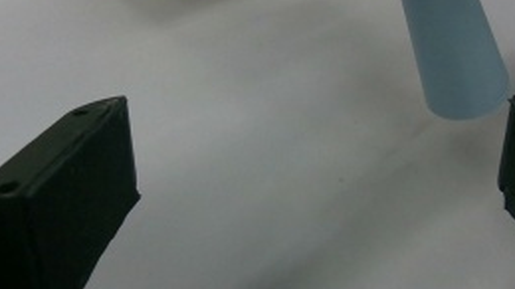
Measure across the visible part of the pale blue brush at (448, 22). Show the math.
True span ≈ 2.5 cm
Edge pixels: (410, 35), (483, 11)
Span in pixels = sqrt((483 - 410)^2 + (35 - 11)^2) = 77 px
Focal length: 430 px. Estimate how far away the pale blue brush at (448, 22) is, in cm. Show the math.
Depth = focal length * true span / span in pixels = 430 * 2.5 / 77 = 14.0 cm
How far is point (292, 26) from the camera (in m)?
0.254
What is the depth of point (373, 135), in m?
0.200
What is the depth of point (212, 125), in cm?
19.6
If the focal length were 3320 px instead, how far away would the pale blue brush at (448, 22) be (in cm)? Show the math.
Depth = focal length * true span / span in pixels = 3320 * 2.5 / 77 = 107.8 cm
